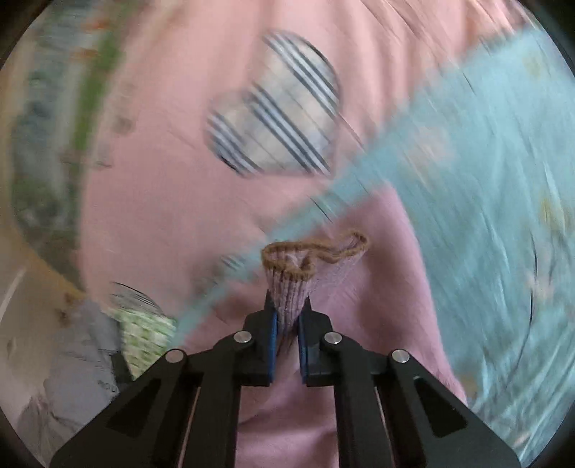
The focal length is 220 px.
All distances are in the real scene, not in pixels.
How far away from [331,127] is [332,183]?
7.2 cm

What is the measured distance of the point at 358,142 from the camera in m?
0.261

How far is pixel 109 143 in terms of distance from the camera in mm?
235

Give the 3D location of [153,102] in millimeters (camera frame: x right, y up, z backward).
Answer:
(-177, 182, -212)

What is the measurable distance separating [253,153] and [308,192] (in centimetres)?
9.4

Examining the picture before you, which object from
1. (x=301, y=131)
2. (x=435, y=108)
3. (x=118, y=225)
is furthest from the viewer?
(x=118, y=225)

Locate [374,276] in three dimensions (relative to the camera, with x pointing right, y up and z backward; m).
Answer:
(0.070, -0.029, -0.165)

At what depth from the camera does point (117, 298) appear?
0.489 meters

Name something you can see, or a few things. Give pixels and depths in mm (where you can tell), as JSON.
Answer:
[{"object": "ribbed cuff", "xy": [291, 288]}, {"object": "mauve garment", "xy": [388, 274], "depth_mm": 154}]

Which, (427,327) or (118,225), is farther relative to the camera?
(118,225)

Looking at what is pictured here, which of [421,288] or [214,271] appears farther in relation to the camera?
[214,271]

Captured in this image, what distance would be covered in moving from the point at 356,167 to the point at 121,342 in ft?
2.675

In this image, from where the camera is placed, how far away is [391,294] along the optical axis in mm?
146

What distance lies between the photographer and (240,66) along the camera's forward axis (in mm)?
201

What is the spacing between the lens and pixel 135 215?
0.307 metres

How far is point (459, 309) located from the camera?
11.4cm

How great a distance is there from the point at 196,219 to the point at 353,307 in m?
0.266

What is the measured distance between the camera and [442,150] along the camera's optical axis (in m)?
0.159
